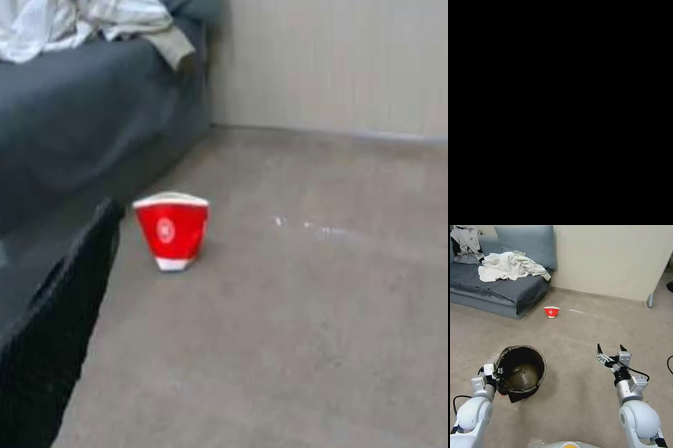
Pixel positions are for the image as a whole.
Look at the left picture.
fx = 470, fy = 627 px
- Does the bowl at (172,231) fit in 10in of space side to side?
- yes
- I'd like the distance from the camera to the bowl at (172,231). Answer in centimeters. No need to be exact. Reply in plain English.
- The estimated depth of the bowl at (172,231) from the camera is 92cm.
